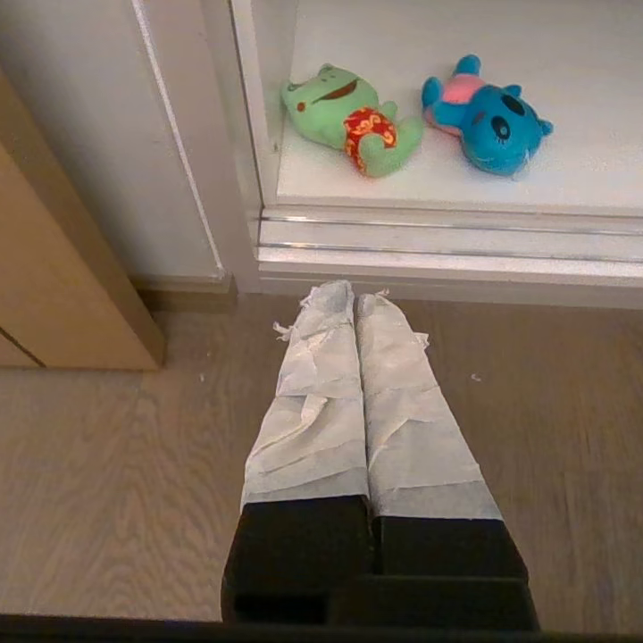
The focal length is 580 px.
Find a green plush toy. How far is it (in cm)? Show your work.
Location: (342, 119)
Endpoints: (294, 83), (409, 155)
Span in the image = sqrt((409 - 294)**2 + (155 - 83)**2) = 136 px
Physical span ~ 18.2 cm
Depth = focal length * physical span / span in the image = 580 * 18.2 / 136 = 77.6 cm
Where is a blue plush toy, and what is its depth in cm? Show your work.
Location: (477, 110)
Endpoints: (448, 79), (529, 157)
Span in the image = sqrt((529 - 448)**2 + (157 - 79)**2) = 112 px
Physical span ~ 15.3 cm
Depth = focal length * physical span / span in the image = 580 * 15.3 / 112 = 79.2 cm
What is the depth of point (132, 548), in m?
0.685
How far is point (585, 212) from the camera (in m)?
0.767
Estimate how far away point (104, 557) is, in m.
0.683
